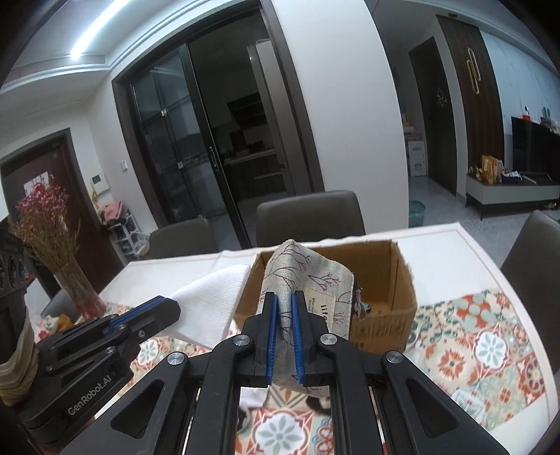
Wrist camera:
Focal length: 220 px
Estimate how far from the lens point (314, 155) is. 131.1 cm
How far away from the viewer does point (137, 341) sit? 9.5 cm
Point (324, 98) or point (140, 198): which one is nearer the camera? Point (324, 98)
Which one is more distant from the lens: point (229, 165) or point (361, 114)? Point (229, 165)
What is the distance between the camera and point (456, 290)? 34.5 cm
